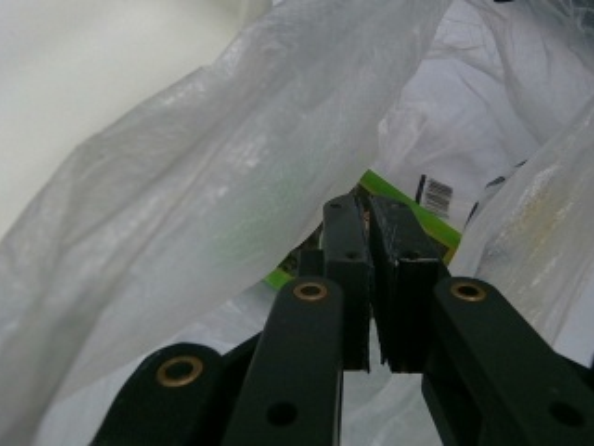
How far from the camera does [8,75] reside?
269 mm

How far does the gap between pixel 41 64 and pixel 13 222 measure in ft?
0.378

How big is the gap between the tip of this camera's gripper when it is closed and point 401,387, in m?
0.158

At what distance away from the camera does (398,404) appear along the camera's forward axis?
0.742 ft

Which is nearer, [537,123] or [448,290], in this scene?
[448,290]

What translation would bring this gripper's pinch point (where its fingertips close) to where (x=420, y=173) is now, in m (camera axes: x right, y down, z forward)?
(0.076, -0.039, 0.188)

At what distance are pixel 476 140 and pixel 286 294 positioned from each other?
307 millimetres

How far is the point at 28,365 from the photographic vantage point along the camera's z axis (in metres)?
0.200

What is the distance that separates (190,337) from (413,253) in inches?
6.94

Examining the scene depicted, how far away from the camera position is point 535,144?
34.1 cm

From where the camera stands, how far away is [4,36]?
11.03 inches

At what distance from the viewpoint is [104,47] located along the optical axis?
11.54 inches

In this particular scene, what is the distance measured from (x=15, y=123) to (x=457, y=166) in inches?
11.94

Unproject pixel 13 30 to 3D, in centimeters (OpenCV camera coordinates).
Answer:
(-19.1, -13.0, 28.4)

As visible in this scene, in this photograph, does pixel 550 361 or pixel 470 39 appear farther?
pixel 470 39

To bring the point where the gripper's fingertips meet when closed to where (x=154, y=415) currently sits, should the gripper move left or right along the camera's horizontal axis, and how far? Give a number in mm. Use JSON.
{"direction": "left", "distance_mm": 35}

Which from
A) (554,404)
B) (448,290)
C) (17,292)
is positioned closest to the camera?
(554,404)

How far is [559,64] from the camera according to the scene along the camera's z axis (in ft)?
1.293

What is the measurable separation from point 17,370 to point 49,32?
225 millimetres

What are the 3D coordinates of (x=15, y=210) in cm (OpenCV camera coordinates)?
(-15.7, -0.7, 23.4)

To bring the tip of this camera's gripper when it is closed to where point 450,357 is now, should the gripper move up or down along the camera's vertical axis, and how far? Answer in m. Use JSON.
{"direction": "down", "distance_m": 0.020}

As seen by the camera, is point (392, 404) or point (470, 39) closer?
point (392, 404)

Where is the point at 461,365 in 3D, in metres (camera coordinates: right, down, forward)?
(0.025, 0.022, 0.060)

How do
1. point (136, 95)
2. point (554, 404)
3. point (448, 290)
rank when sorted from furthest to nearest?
point (136, 95) → point (448, 290) → point (554, 404)

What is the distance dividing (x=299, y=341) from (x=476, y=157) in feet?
0.997

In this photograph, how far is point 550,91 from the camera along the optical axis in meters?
0.374

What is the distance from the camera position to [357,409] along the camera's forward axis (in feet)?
0.717
